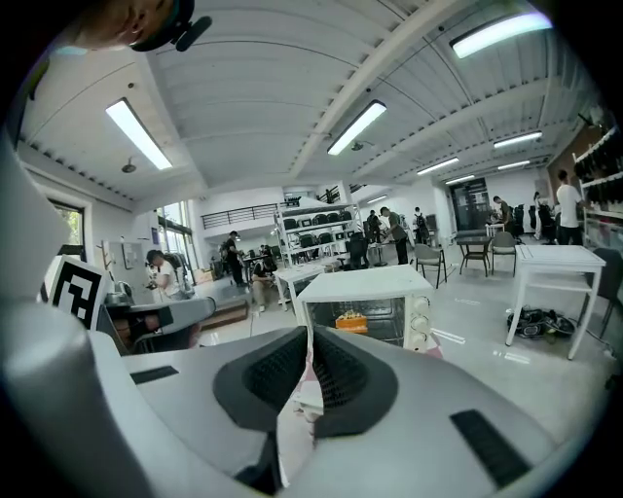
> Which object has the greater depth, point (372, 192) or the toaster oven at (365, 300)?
point (372, 192)
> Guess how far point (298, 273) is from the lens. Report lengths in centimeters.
201.8
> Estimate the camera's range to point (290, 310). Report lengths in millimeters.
2525
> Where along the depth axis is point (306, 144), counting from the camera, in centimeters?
225.6
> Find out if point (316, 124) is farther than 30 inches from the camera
Yes.
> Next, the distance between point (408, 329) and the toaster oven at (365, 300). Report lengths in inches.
6.8
